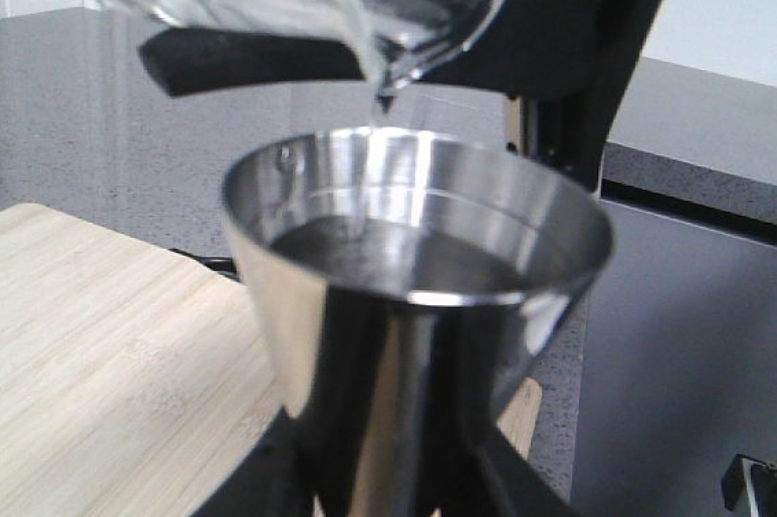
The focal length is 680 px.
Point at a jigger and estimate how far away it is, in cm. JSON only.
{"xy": [414, 263], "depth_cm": 9.8}
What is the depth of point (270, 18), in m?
0.098
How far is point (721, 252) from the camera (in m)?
0.634
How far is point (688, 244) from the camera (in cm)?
64.1
